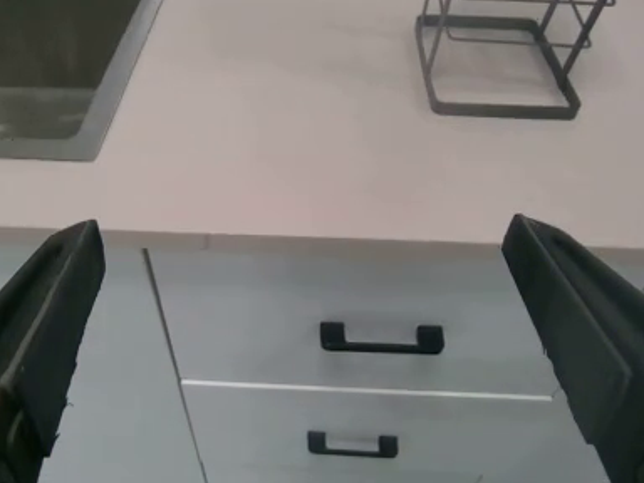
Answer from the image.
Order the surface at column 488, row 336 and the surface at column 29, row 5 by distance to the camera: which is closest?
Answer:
The surface at column 488, row 336, I think.
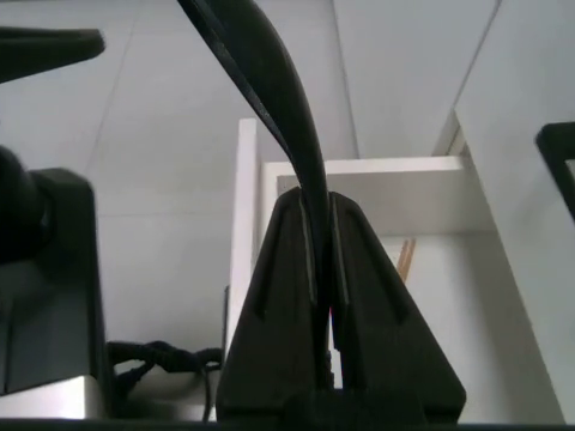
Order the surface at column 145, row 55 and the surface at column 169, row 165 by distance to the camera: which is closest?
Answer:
The surface at column 169, row 165, I think.
